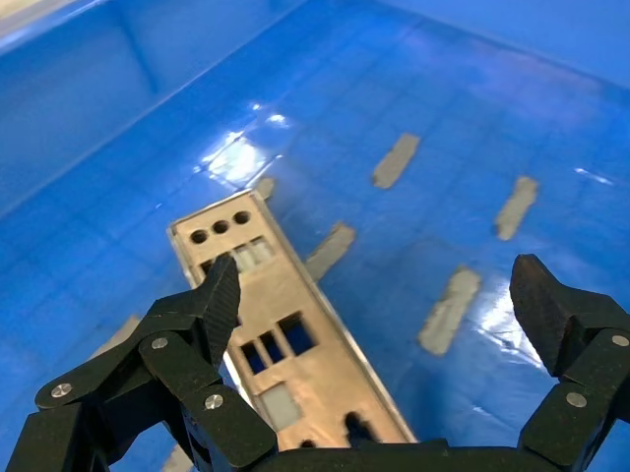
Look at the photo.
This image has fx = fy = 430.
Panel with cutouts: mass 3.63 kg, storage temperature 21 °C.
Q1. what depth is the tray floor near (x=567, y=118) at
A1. 24.0 cm

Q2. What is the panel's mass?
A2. 3.63 kg

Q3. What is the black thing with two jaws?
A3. A robot gripper

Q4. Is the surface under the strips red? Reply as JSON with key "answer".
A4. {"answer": "no"}

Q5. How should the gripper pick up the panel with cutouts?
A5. Grip it gently across its two long edges and lift it evenly.

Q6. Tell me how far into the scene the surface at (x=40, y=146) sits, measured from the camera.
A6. 21.9 cm

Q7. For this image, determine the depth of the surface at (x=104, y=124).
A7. 23.8 cm

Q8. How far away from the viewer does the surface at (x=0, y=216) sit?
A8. 22.0 cm

